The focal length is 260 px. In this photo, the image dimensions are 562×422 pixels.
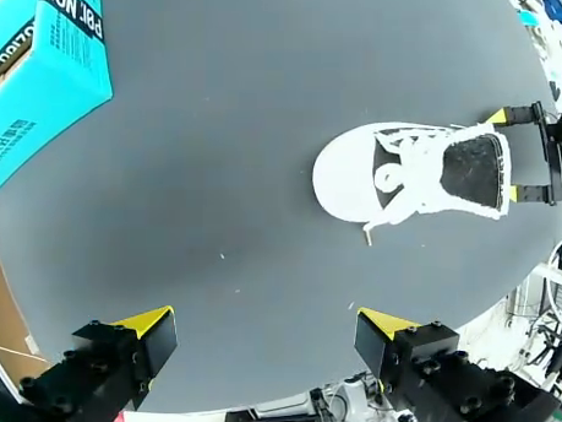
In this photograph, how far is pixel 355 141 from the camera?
0.23 m

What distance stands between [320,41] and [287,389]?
1.460 ft

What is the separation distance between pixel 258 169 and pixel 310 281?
0.437 ft

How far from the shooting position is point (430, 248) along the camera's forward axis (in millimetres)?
287

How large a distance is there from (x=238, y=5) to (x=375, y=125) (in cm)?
22.1

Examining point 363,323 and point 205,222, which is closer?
point 363,323

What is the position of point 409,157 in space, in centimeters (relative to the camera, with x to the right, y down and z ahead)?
(10.9, -4.5, 19.6)

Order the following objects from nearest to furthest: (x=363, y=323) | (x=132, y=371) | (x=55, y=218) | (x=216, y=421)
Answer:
(x=132, y=371) → (x=363, y=323) → (x=55, y=218) → (x=216, y=421)

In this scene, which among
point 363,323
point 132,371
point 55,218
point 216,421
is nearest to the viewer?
point 132,371

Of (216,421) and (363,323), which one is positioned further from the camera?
(216,421)

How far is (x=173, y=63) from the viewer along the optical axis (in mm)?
243

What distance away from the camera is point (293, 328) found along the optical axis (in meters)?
0.28

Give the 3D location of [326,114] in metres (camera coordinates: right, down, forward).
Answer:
(0.049, -0.103, 0.261)

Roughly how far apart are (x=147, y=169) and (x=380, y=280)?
0.967ft

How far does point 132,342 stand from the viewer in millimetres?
71

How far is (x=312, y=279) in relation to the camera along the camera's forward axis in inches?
10.98

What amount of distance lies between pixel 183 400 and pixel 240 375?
0.11m

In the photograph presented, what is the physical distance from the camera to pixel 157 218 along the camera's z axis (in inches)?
10.25

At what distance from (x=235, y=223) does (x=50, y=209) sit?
264 millimetres

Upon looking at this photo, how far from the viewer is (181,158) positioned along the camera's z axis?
0.839 ft

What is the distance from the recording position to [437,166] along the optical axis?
0.599 feet

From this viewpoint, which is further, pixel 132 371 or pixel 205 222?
pixel 205 222

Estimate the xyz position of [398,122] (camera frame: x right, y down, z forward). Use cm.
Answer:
(13.7, -10.4, 26.7)
